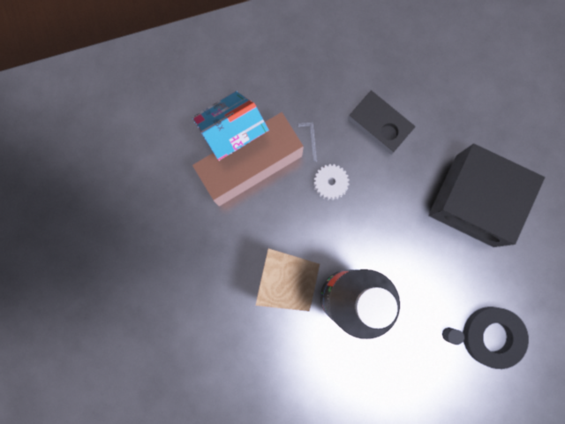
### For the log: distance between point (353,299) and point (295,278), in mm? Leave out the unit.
133

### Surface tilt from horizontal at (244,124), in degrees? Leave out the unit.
31

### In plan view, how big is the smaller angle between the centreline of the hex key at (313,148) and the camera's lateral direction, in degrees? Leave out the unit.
85

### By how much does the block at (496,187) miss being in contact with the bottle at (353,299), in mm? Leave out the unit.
100

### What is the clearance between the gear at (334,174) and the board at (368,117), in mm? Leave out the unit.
51

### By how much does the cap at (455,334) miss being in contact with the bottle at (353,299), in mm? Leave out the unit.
80

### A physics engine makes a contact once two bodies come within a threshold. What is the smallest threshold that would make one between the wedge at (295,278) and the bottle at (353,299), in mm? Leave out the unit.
7

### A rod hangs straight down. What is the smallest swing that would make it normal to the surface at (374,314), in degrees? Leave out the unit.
0

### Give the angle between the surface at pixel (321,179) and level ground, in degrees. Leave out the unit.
1

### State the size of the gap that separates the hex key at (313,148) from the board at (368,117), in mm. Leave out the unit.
41

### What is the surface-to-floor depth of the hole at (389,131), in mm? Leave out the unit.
11

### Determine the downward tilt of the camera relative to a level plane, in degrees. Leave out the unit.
83

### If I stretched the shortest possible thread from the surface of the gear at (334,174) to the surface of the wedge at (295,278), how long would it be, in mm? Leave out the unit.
73

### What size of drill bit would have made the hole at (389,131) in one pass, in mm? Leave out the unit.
20

